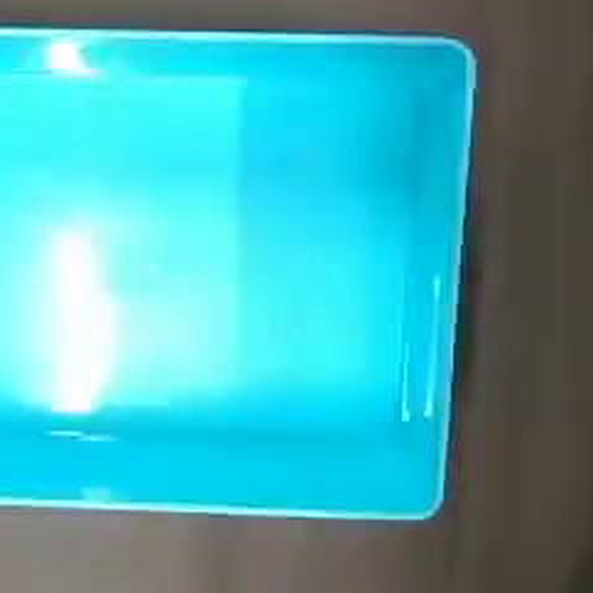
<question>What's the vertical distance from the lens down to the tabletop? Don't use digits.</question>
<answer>fifty-seven centimetres</answer>
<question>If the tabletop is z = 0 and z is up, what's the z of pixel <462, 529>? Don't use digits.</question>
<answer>zero centimetres</answer>
